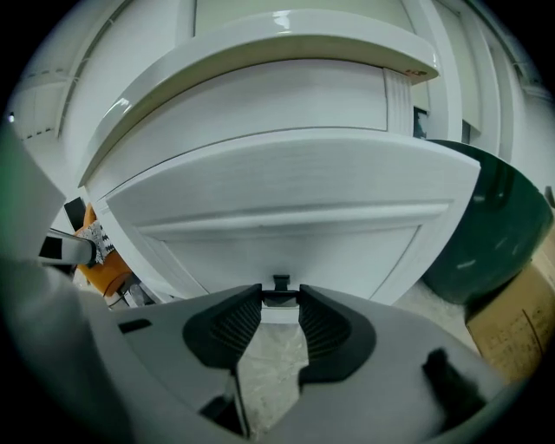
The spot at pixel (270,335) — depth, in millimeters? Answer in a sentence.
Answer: The depth is 475 millimetres.
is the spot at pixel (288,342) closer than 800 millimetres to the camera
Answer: yes
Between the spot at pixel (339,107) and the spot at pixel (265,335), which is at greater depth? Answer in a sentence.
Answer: The spot at pixel (265,335) is the more distant one.
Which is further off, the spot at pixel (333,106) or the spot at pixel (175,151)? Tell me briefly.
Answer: The spot at pixel (175,151).
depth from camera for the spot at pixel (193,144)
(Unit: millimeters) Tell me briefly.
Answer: Somewhere near 155 millimetres.
